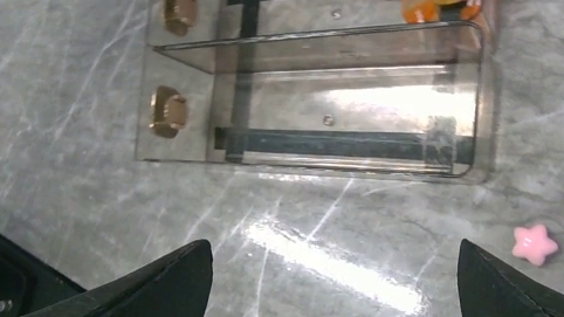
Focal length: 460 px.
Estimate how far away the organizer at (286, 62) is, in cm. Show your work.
Physical size ≈ 23.3 cm
Edge pixels: (148, 31), (492, 50)
Size in the image = sqrt((492 - 148)^2 + (50 - 31)^2) = 345 px
Depth = focal length * physical size / size in the image = 460 * 23.3 / 345 = 31.1 cm
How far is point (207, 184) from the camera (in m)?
0.37
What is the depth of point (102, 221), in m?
0.42
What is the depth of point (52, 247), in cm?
44.7
